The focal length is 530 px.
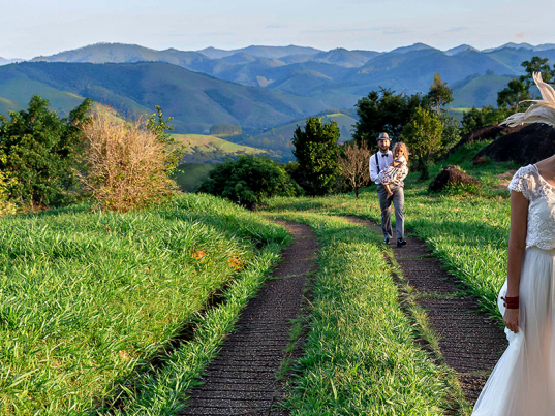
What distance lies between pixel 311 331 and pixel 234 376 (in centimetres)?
99

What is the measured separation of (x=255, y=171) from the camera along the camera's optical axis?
3133cm

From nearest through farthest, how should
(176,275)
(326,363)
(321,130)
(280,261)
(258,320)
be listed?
(326,363) < (258,320) < (176,275) < (280,261) < (321,130)

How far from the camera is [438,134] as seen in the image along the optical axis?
27754 millimetres

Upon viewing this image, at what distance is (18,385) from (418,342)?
142 inches

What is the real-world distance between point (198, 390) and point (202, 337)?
4.20 feet

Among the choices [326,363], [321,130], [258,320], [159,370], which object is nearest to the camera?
[326,363]

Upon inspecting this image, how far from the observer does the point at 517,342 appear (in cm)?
300

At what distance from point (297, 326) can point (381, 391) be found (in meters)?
2.50

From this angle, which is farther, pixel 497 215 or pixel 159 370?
pixel 497 215

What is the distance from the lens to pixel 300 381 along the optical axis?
15.6ft

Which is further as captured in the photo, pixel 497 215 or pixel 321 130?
pixel 321 130

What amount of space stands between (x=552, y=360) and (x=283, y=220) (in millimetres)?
13259

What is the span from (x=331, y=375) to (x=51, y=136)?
52.8m

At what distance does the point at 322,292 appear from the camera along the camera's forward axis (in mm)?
7224

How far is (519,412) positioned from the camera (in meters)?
2.96

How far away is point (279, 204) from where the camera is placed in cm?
2341

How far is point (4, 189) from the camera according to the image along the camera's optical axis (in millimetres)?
9049

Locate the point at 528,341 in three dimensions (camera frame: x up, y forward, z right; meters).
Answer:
(-0.80, 2.97, 1.50)

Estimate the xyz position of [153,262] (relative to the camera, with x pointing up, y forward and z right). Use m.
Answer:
(-0.82, 8.33, -1.78)

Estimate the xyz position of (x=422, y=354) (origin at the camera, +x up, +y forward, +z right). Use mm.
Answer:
(-1373, 4792, 1349)

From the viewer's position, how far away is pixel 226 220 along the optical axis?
13.0m

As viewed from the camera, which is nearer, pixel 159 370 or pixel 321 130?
pixel 159 370
